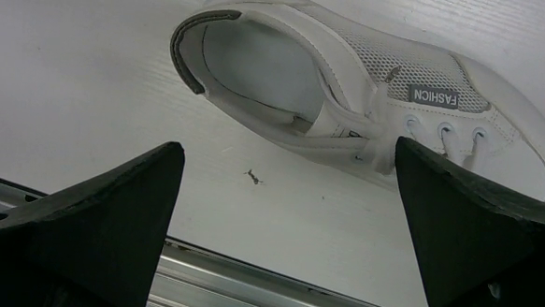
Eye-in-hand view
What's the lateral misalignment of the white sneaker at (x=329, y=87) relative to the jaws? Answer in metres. 0.019 metres right or so.
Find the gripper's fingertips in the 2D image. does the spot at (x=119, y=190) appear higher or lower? In the 2D image, the spot at (x=119, y=190) appears lower than the gripper's fingertips.
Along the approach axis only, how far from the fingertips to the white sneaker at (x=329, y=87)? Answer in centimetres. About 3.3 centimetres along the axis.
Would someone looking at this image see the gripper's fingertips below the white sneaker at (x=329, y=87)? Yes.
